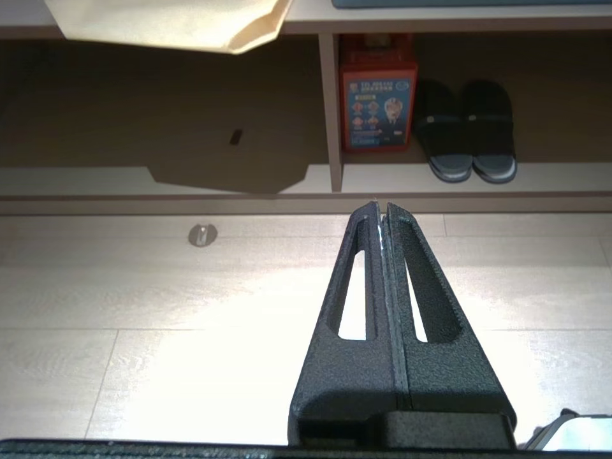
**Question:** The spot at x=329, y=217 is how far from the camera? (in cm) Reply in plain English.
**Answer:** About 86.6 centimetres from the camera.

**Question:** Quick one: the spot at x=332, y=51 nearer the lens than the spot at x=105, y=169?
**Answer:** yes

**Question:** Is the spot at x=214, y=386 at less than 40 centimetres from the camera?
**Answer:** no

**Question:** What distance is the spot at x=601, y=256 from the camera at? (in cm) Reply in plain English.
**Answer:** That's 75.5 centimetres.

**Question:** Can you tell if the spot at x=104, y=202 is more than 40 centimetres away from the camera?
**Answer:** yes

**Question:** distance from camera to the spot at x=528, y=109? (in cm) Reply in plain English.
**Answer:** Close to 87.2 centimetres.

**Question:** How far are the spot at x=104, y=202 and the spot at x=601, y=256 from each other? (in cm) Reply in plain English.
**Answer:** That's roughly 99.4 centimetres.

